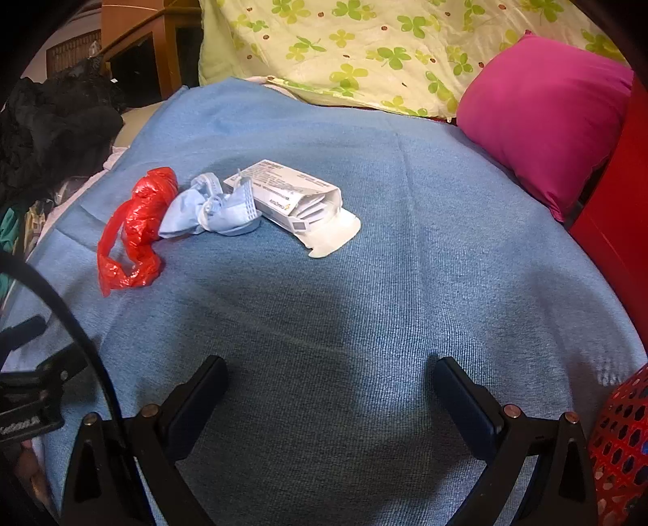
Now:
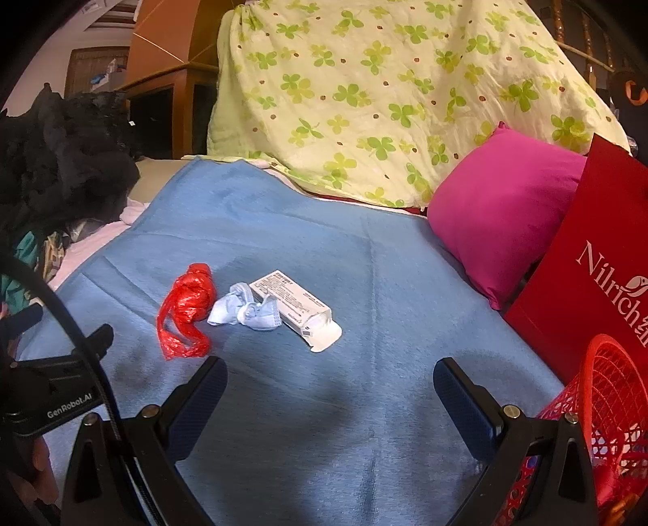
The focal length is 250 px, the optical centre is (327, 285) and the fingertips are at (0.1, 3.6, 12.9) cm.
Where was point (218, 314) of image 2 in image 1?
[170, 218]
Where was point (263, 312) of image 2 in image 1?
[230, 203]
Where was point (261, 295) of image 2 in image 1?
[235, 186]
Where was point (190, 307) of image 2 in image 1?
[139, 220]
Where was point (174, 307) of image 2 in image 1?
[125, 226]
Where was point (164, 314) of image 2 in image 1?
[110, 238]
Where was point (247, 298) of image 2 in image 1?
[213, 190]
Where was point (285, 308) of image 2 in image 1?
[266, 193]
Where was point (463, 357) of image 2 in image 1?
[538, 274]
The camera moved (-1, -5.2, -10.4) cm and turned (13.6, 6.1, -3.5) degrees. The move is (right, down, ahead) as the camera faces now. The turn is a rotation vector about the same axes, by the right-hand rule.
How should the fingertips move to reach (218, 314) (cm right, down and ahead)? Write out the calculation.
In image 1: (170, 218)
Lens distortion: too large to triangulate
Depth by eye ≈ 24.9 cm
Right of the camera ≈ -11.8 cm
Down from the camera ≈ 3.1 cm
From the fingertips = (right, down, depth) - fingertips = (-11.8, 3.1, 24.9) - (0.1, 3.6, 12.9) = (-11.9, -0.5, 12.0) cm
Between the fingers? no
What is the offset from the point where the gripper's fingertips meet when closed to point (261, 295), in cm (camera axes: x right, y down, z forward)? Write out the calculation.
In image 1: (235, 186)
Lens distortion: too large to triangulate
Depth by eye ≈ 28.7 cm
Right of the camera ≈ -7.8 cm
Down from the camera ≈ 1.2 cm
From the fingertips = (right, down, depth) - fingertips = (-7.8, 1.2, 28.7) - (0.1, 3.6, 12.9) = (-7.9, -2.4, 15.8) cm
Between the fingers? no
